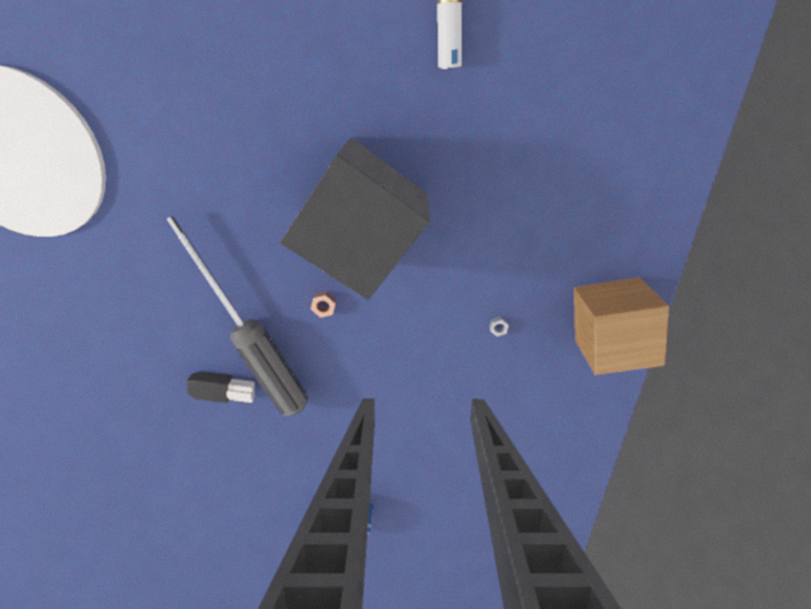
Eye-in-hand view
- Would the gripper have to move left or right to meet the nut at x=498, y=330?
- Looks like right.
- If I wanted my jaws lined up with the block at x=620, y=325, how far would I slide sideways?
- It's 10.8cm to the right.
- Should the TCP slide left or right to align with the block at x=359, y=220?
- Easy: left.
- What's the distance to the screwdriver from the camera position?
- It's roughly 27.9cm from the lens.
- My fingers vs the plug: how far apart, left to right?
- Estimate: 12.2cm to the left.
- How should the jaws travel relative to themselves to get to the coaster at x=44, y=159?
- Head 19.1cm to the left, 4.8cm up and 14.7cm forward.
- Tell me the end-effector-frame translation to the battery.
- Move the gripper 1.6cm to the right, 10.3cm up and 13.3cm forward.
